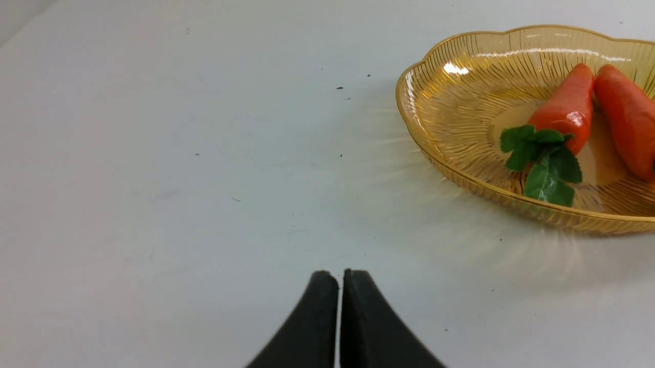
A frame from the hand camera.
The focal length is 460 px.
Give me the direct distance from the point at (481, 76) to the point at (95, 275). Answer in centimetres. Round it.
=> That's roughly 34 centimetres.
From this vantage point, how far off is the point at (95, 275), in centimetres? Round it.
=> 29 centimetres, roughly.
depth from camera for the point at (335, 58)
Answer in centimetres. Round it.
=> It's 49 centimetres away.
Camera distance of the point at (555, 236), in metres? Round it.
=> Estimated at 0.30 metres.
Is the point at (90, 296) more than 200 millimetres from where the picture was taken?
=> yes
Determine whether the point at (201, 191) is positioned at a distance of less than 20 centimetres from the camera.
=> no
